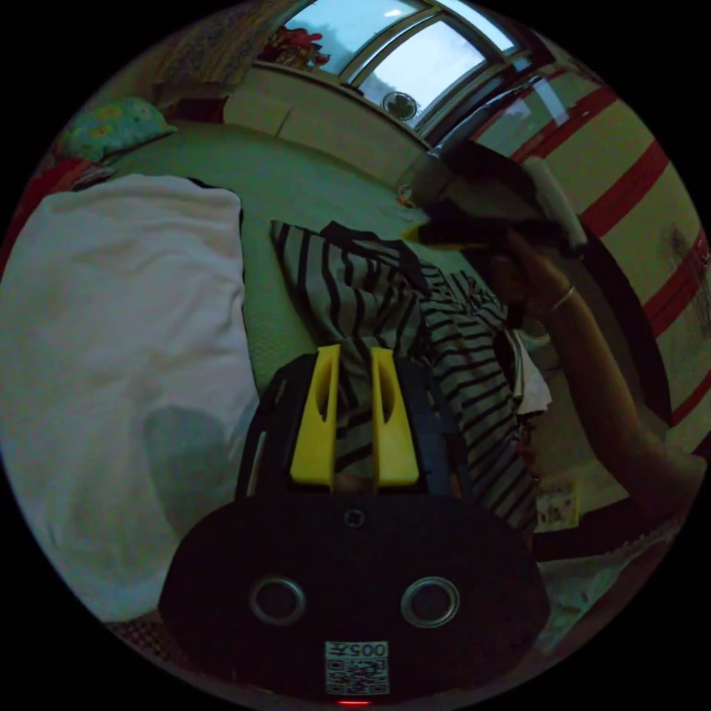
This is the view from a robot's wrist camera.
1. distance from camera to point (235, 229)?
26.3 cm
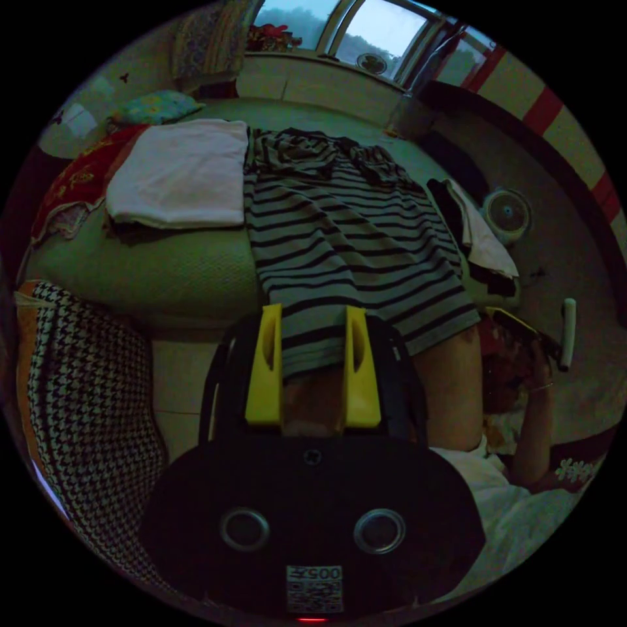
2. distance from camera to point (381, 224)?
53.1 cm
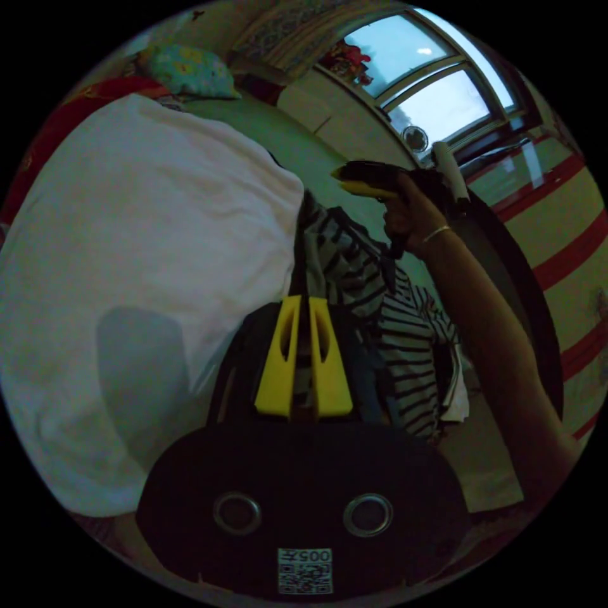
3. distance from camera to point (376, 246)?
70.0 cm
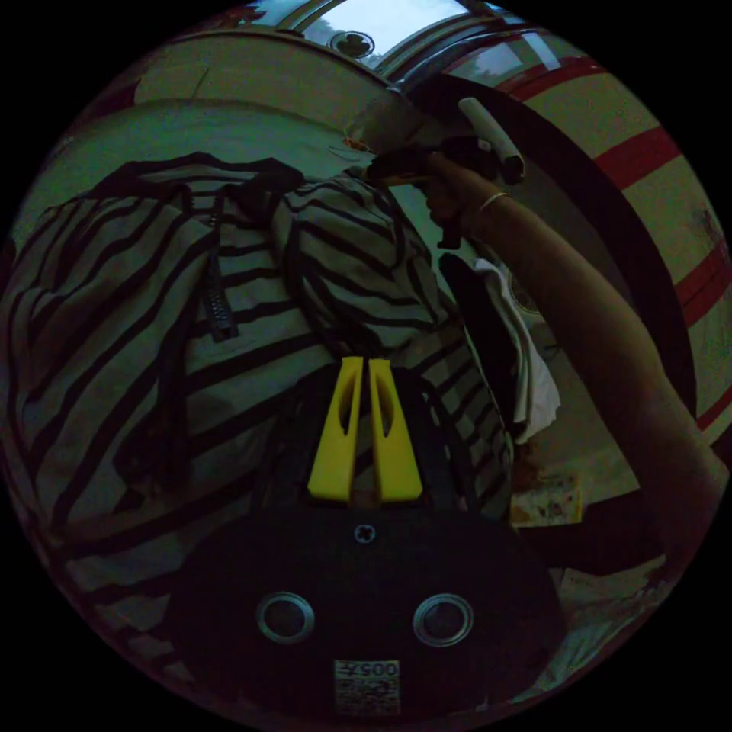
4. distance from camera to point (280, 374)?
20.1 cm
